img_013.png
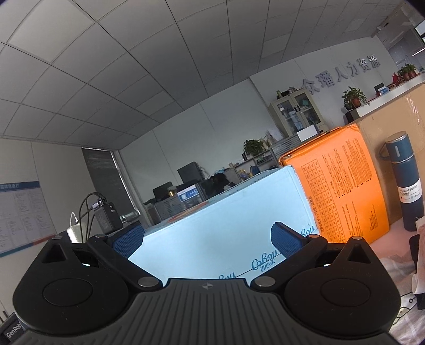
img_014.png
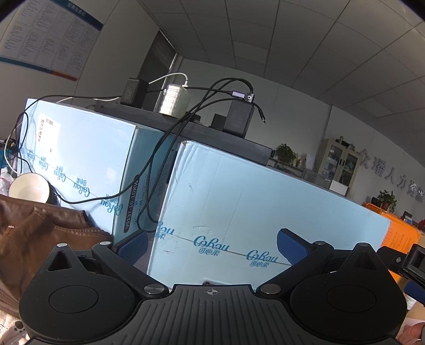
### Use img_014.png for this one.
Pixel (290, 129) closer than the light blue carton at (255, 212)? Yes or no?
no

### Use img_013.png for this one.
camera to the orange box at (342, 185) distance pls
The orange box at (342, 185) sits about 34.8 cm away.

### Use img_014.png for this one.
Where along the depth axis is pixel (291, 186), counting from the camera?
Looks like 26.9 cm.

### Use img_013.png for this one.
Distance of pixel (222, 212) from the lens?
Looks like 32.3 cm.

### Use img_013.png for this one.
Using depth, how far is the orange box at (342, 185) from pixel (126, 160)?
About 448.7 cm.

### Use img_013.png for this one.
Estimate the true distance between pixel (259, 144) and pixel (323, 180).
332.3 cm

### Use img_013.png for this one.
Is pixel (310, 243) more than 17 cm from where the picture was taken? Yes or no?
no

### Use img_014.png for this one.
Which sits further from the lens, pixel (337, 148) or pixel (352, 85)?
My answer is pixel (337, 148).

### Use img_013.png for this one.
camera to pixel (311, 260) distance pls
Estimated at 6.8 cm.

